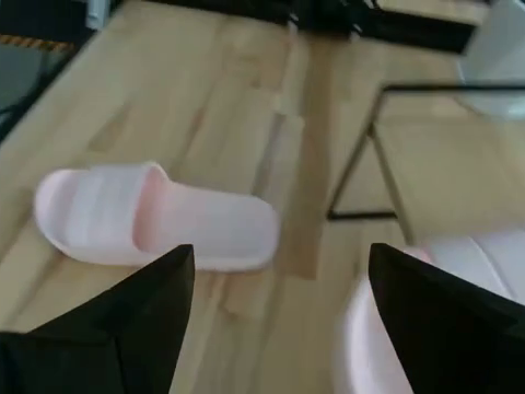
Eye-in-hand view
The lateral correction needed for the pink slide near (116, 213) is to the left.
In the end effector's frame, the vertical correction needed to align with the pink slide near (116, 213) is 0.070 metres down.
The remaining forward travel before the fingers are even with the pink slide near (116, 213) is 0.198 metres.
